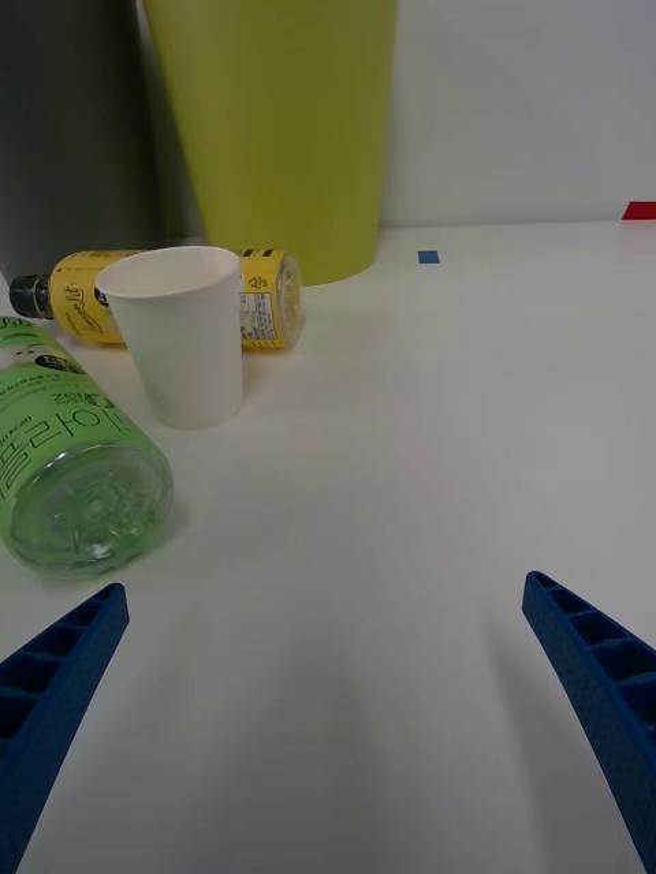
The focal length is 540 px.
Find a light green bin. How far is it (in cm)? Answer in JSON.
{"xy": [275, 123], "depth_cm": 38.5}
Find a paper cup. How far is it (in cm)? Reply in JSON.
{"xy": [178, 333], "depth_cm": 25.4}
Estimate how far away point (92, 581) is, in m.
0.21
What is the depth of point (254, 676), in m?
0.18
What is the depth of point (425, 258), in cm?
50.8
